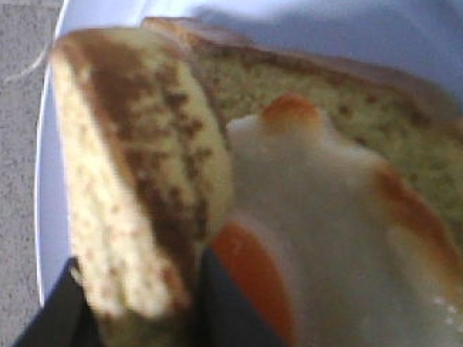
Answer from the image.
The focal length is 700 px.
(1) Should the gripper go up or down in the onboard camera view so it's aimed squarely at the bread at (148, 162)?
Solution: up
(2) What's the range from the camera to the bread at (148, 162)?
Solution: 94 millimetres
